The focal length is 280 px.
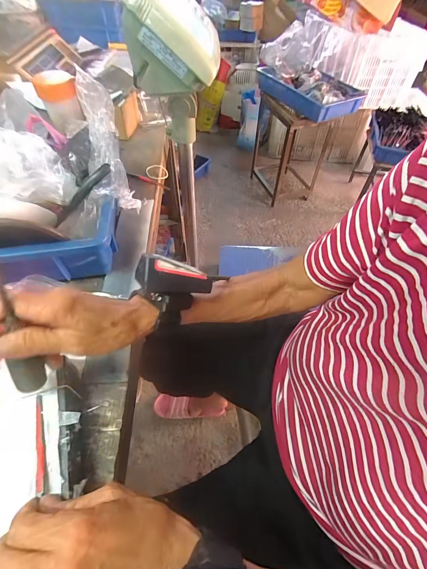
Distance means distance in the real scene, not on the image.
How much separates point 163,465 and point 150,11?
98.6 centimetres

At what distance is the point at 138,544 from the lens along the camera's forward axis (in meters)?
0.195

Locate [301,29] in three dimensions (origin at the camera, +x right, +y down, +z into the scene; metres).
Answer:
(0.385, -1.108, 1.201)

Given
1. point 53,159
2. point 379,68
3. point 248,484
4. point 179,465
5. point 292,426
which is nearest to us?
point 292,426

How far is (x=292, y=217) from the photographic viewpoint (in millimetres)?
1475

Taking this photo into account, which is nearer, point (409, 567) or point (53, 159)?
point (409, 567)

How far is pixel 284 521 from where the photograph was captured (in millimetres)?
329

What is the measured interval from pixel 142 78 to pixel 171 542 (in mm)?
629

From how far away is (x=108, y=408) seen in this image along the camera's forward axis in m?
0.319

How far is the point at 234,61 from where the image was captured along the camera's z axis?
1904mm

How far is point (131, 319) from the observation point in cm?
25.9

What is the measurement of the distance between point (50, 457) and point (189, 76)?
0.530m

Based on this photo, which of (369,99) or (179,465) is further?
(369,99)

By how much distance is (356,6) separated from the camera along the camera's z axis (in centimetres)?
131.7

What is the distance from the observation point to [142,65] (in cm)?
47.8

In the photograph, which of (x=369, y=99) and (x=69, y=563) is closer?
(x=69, y=563)

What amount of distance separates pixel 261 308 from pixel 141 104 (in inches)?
26.41

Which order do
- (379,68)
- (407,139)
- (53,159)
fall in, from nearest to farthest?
1. (53,159)
2. (407,139)
3. (379,68)

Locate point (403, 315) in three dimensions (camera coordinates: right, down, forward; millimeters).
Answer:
(146, 24, 210)

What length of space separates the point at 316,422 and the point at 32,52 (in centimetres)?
114.3

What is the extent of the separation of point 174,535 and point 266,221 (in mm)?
1400

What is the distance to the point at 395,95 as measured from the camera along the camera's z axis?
57.19 inches

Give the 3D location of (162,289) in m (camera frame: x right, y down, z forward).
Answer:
(-0.046, 0.004, 0.260)
